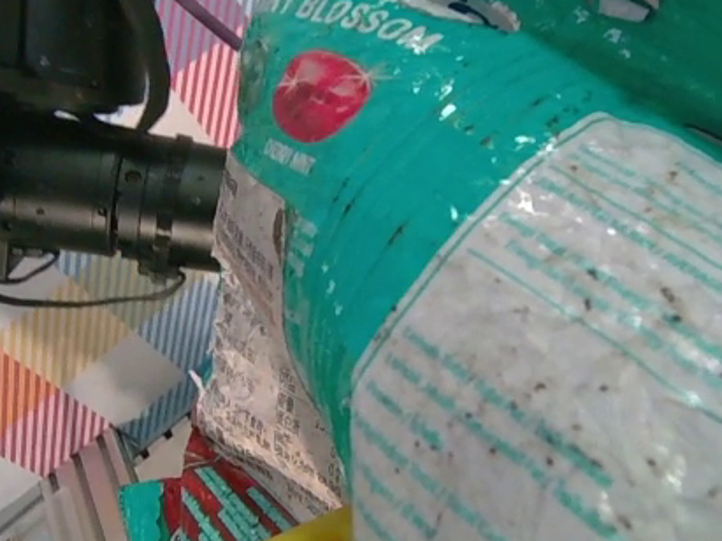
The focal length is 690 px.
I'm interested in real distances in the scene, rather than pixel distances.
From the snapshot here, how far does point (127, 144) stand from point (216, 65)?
32.9cm

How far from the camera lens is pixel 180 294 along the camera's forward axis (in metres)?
0.695

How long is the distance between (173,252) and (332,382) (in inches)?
9.66

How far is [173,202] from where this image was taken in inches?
11.52

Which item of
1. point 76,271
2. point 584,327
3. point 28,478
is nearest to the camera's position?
point 584,327

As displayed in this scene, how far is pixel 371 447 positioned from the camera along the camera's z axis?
61 millimetres

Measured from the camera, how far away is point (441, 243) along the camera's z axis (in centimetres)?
6.3

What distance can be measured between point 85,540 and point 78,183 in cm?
48.4

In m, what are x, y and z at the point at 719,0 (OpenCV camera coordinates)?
(0.034, -0.025, 0.062)

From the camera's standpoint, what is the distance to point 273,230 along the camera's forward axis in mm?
82

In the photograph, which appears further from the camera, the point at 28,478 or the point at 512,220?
the point at 28,478

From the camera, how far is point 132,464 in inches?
27.43

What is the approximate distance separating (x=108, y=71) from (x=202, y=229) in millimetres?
70

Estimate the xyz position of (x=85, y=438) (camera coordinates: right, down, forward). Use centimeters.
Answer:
(-28.1, 17.2, 72.7)

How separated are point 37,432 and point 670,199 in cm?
74.0

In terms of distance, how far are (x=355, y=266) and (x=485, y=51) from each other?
0.027m

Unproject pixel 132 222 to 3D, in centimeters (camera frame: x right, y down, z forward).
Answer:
(-9.3, -2.0, 29.2)

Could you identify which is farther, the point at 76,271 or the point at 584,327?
the point at 76,271

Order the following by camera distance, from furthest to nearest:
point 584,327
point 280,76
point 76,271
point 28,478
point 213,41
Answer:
1. point 28,478
2. point 76,271
3. point 213,41
4. point 280,76
5. point 584,327

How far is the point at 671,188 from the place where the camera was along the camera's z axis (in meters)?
0.061

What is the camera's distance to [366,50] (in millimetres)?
78

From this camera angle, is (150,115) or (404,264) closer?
(404,264)

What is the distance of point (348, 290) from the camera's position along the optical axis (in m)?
0.067
